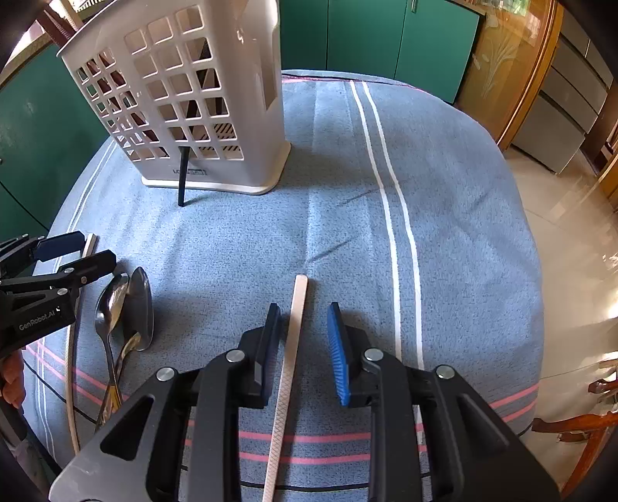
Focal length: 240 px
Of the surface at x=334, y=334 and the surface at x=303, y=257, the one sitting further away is the surface at x=303, y=257.
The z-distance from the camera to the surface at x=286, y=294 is 136 mm.
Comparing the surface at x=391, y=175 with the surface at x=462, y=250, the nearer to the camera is the surface at x=462, y=250.
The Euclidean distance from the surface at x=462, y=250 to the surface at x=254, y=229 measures 146 mm.
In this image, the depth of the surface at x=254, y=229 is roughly 154 mm.
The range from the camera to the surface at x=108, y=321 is 108 mm.
